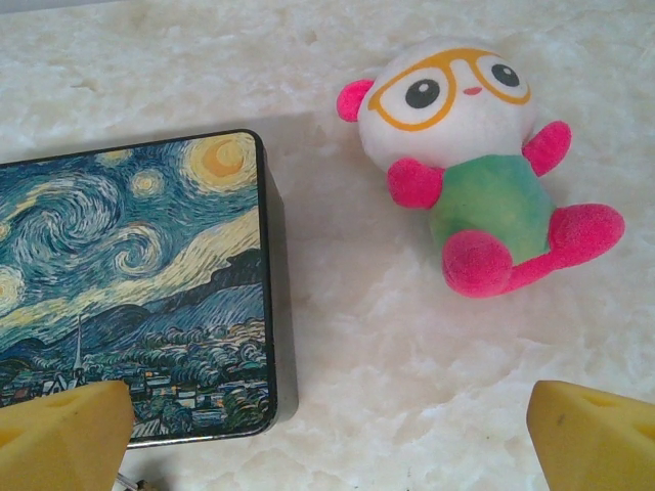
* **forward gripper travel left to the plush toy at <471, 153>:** 7.4 in
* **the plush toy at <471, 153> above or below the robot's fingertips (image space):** above
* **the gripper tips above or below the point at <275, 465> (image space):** above
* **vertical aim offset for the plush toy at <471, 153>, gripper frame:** up 0.6 in
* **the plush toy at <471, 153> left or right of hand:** right
